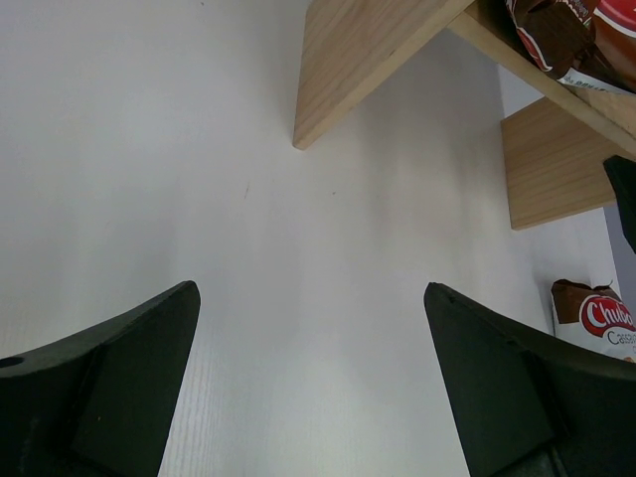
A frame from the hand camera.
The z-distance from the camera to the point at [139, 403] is ninety-nine millimetres.
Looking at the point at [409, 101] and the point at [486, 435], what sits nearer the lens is the point at [486, 435].
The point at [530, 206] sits five hundred eighty-five millimetres from the camera.
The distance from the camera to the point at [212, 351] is three hundred twenty-seven millimetres.
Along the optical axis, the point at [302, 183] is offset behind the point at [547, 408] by three hundred forty-five millimetres.
